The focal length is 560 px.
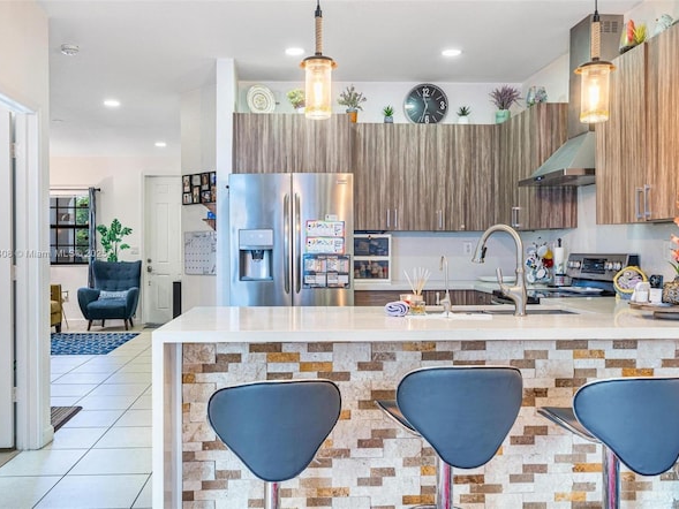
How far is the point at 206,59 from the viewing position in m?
4.45

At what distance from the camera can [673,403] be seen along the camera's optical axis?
5.66 ft

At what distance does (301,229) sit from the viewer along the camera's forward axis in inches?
162

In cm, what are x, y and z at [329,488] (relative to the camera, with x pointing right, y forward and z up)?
(-4, 223, -94)

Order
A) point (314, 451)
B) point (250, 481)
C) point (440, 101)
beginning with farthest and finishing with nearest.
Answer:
point (440, 101) → point (250, 481) → point (314, 451)

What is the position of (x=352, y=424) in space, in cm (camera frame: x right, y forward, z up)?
(5, 223, -68)

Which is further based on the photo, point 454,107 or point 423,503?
point 454,107

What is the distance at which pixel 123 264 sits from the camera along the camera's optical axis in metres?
8.24

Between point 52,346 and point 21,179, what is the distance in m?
3.88

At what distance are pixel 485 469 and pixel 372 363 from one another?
64cm

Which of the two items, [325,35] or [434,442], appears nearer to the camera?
[434,442]

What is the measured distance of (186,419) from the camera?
2162 millimetres

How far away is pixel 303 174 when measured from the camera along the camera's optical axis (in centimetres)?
412

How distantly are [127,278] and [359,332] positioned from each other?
23.1 feet

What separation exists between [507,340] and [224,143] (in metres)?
3.12

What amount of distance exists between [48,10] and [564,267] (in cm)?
403

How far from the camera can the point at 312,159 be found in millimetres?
4504

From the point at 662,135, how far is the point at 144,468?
320 cm

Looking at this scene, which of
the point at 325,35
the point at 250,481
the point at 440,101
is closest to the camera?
the point at 250,481

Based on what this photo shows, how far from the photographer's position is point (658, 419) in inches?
67.8

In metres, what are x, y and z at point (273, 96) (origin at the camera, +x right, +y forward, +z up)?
(-0.58, 4.87, 1.39)

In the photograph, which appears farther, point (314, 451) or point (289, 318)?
point (289, 318)

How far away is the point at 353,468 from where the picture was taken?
2.23 meters
